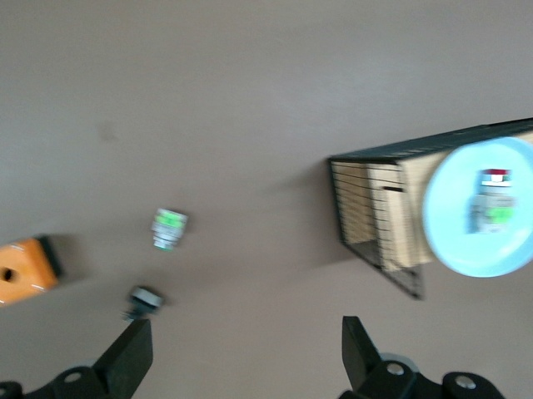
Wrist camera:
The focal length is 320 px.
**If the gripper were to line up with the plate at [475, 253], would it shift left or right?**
right

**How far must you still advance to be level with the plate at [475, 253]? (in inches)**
10.5

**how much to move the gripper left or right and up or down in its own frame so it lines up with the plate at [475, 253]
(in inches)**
right by 11.3 / down by 1.2

